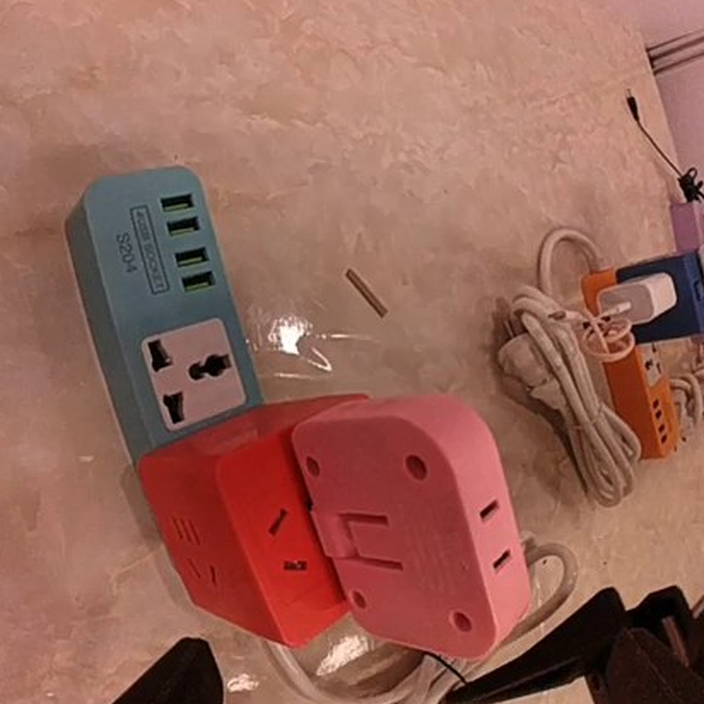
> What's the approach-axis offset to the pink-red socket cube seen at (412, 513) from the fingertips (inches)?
1.6in.
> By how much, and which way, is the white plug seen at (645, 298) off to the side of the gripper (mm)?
159mm to the right.
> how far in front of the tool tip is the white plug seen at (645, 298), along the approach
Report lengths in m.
0.297m.
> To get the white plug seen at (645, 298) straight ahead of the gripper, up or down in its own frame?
Down.
